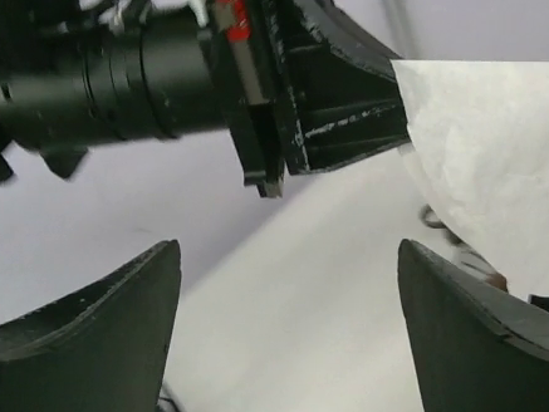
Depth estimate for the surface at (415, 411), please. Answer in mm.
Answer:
Approx. 502 mm
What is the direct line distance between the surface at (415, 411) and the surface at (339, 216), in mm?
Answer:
Approx. 340 mm
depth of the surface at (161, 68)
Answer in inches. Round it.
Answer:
Approx. 8 in
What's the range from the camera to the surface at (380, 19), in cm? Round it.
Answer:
Approx. 91 cm
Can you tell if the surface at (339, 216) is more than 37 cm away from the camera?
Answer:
Yes
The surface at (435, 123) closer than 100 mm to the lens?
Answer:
No
